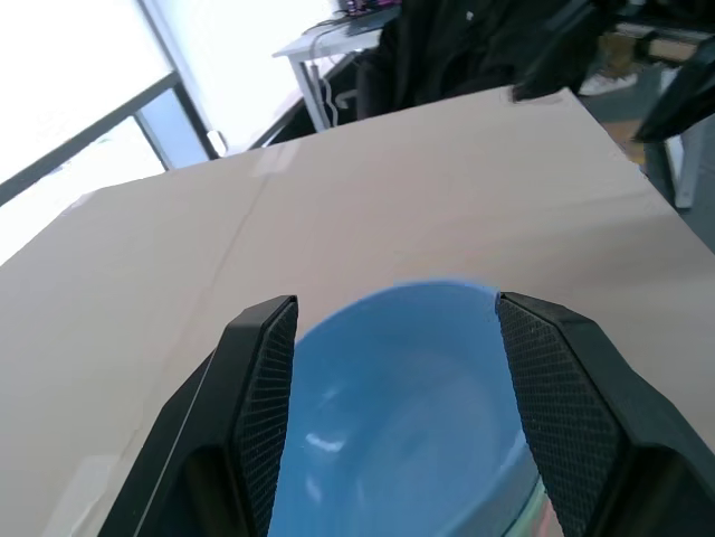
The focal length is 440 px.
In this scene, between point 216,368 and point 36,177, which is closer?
point 216,368

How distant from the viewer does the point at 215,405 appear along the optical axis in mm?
64

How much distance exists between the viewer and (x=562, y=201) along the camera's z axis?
354mm

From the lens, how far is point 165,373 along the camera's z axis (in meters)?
0.347

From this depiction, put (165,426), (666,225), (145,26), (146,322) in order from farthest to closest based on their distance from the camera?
(145,26), (146,322), (666,225), (165,426)

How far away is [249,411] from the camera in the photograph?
2.54 inches

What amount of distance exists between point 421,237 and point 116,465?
0.925ft

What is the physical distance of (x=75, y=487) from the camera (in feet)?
0.955

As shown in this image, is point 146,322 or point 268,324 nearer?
point 268,324

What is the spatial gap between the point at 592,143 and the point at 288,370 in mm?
415

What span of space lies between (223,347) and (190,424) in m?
0.015

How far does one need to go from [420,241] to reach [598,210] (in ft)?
0.453

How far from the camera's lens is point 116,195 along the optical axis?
75.5 centimetres

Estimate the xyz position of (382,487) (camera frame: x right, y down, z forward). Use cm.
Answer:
(1.1, 9.7, 19.6)

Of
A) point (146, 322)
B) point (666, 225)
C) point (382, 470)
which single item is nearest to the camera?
point (382, 470)

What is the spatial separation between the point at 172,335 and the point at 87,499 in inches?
5.46

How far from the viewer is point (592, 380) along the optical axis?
2.55 inches

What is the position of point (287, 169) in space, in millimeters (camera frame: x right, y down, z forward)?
(-95, -136, 591)

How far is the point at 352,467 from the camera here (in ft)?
0.673

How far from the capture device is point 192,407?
64mm

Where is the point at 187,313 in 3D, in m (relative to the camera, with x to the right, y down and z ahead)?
(-0.156, 0.040, 0.402)

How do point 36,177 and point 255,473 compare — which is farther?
point 36,177

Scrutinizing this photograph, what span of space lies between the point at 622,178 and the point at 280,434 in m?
0.374
